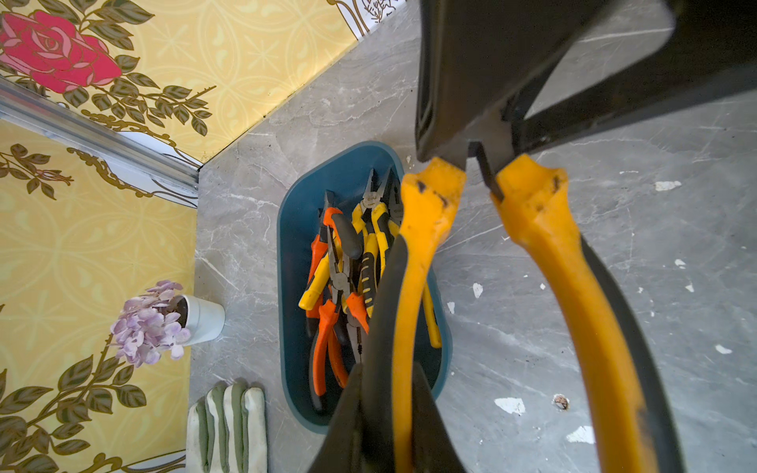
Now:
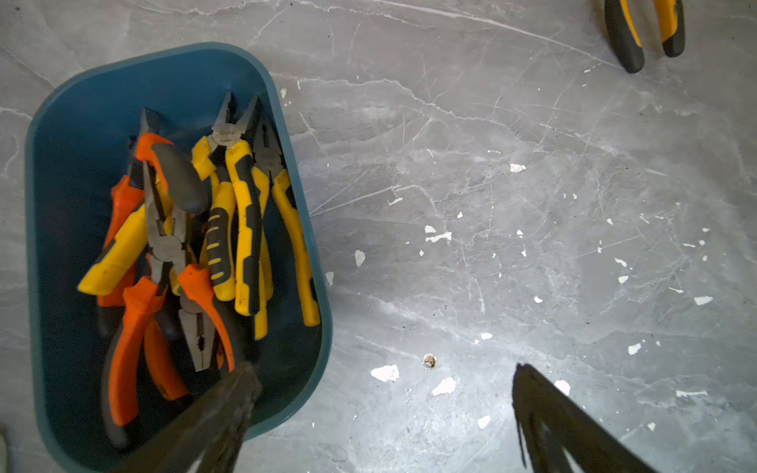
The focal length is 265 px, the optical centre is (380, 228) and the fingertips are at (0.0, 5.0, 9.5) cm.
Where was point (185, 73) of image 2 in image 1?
[346, 165]
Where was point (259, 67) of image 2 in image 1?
[388, 149]
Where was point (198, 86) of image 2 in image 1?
[354, 169]
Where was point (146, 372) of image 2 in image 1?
[329, 365]
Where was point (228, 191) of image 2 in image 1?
[373, 240]
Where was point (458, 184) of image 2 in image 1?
[582, 213]
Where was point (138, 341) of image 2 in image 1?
[326, 342]
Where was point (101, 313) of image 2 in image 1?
[308, 322]
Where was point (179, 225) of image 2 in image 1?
[346, 265]
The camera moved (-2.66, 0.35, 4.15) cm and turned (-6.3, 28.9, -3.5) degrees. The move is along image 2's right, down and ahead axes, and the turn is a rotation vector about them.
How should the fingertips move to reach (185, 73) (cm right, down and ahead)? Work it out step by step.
Match in image 1: (346, 165)
Lens distortion: small, but non-square pixels can throw off triangulation
Estimated depth ≈ 20.3 cm
Right of the camera ≈ -15.1 cm
Down from the camera ≈ -11.2 cm
From the fingertips = (right, down, depth) − fingertips = (-15.1, -11.2, 20.3) − (0.0, 5.0, 9.5) = (-15.1, -16.2, 10.8) cm
Between the fingers? no
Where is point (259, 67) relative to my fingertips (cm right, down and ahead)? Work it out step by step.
Match in image 1: (388, 149)
Lens distortion: small
Corrected for the turn = (388, 149) rotated by (6.3, -28.9, 3.5) degrees = (248, 100)
Parallax in y = 100 − 67 = 33 px
Pixels from centre = 100 − 228 = -128 px
Depth = (focal length × move down − pixels from centre × move ahead) ÷ parallax = (265 × 0.35 − (-128) × 4.15) ÷ 33 = (92.75 − (-531.2)) ÷ 33 = 623.95 ÷ 33 = 18.9 cm
Right of the camera ≈ -8.7 cm
Down from the camera ≈ -10.8 cm
From the fingertips = (right, down, depth) − fingertips = (-8.7, -10.8, 18.9) − (0.0, 5.0, 9.5) = (-8.7, -15.8, 9.4) cm
Between the fingers? no
